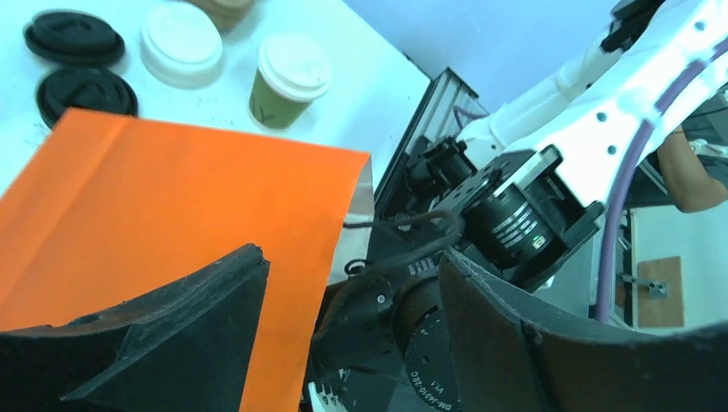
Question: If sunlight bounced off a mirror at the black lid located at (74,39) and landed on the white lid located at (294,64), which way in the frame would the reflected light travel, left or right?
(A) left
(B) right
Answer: (B)

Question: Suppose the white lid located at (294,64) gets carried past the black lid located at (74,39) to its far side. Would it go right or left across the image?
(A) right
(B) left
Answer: (B)

